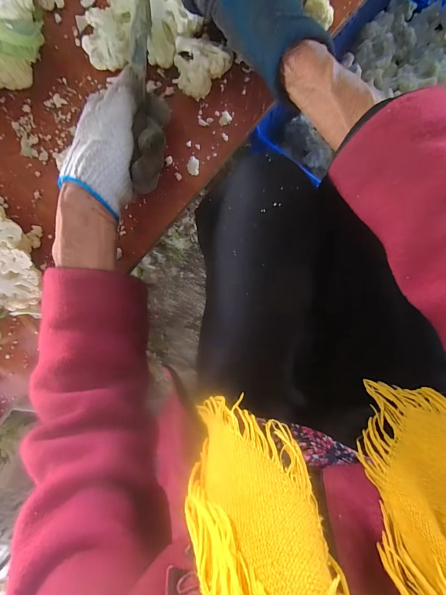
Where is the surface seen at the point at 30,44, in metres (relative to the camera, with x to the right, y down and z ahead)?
(-0.189, -0.248, 0.295)

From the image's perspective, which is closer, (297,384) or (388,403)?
(388,403)

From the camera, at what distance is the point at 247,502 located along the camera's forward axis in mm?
138

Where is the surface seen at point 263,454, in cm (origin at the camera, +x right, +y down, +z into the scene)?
(2.1, 8.3, 15.8)

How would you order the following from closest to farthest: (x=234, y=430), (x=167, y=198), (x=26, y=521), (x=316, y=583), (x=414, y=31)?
(x=316, y=583)
(x=234, y=430)
(x=26, y=521)
(x=167, y=198)
(x=414, y=31)

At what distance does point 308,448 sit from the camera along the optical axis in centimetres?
29.4

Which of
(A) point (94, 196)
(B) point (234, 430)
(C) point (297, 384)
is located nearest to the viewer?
(B) point (234, 430)

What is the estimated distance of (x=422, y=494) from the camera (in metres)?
0.166

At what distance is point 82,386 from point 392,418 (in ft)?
0.829

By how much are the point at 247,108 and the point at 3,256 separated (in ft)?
0.998

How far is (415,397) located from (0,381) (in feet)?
1.497

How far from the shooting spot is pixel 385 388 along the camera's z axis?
242 mm

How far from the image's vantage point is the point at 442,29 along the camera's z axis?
1.878 ft

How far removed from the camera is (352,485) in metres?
0.202

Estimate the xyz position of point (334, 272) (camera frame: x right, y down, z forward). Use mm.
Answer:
(113, -25, 305)

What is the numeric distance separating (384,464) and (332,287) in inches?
6.51

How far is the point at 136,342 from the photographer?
12.16 inches

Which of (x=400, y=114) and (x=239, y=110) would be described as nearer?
(x=400, y=114)

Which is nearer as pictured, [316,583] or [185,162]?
[316,583]

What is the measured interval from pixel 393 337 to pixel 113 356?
0.266 meters

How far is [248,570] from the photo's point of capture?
113 millimetres

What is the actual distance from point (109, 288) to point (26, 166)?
8.00 inches

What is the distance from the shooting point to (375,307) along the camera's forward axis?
292 millimetres
